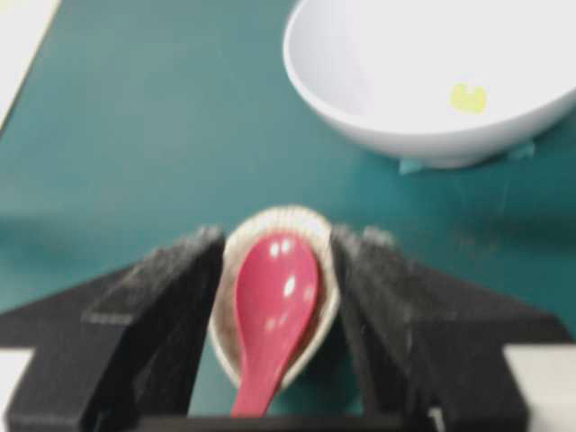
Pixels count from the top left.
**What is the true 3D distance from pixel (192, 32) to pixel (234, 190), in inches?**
I'd say 6.8 in.

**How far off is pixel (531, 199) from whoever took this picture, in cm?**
It's roughly 27.6 cm from the lens.

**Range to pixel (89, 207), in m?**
Roughly 0.364 m from the viewpoint.

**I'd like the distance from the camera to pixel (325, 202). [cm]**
It's 31.1 cm away.

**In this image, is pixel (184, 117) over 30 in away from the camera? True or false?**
False.

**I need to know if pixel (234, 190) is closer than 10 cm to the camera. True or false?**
False.

